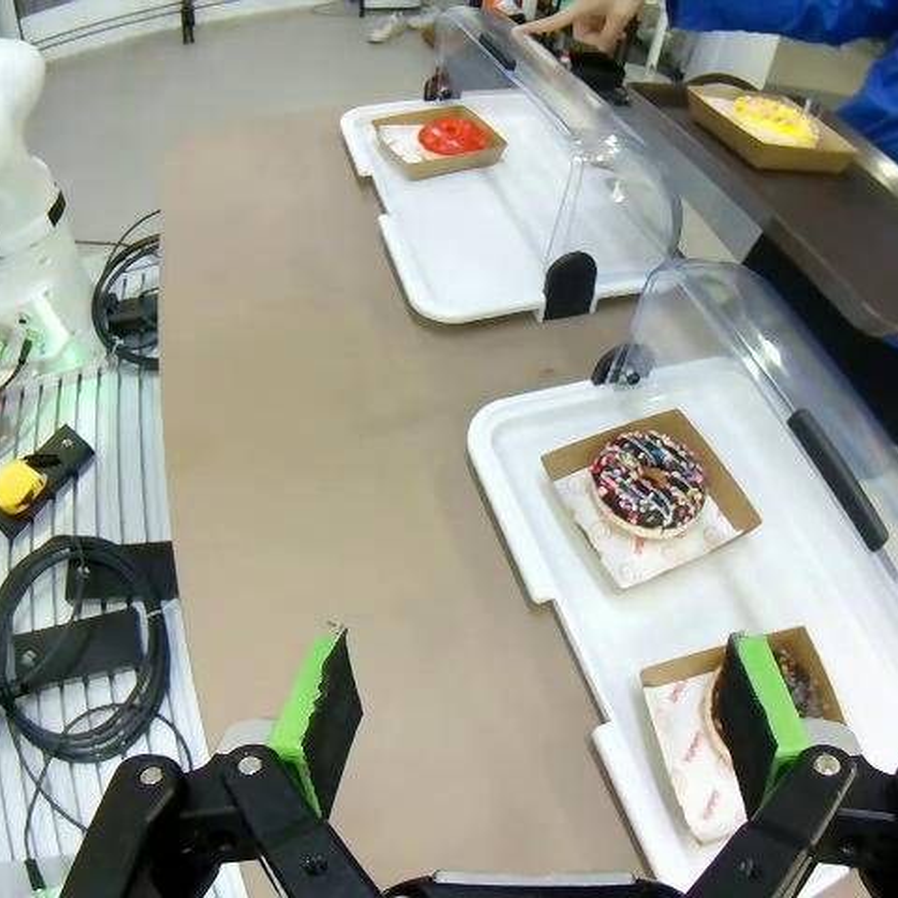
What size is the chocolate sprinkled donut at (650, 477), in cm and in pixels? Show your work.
Real span: about 8.9 cm
Edge pixels: (595, 484), (704, 484)
Span in pixels = 704 - 595 = 109 px
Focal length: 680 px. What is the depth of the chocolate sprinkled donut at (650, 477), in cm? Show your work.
Distance from the camera = focal length * real span / span in pixels = 680 * 8.9 / 109 = 55.5 cm
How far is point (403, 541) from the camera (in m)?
0.517
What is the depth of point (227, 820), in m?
0.088
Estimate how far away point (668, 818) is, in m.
0.409
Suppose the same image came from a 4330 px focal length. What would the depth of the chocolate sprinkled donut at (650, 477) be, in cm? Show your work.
Distance from the camera = focal length * real span / span in pixels = 4330 * 8.9 / 109 = 353.6 cm
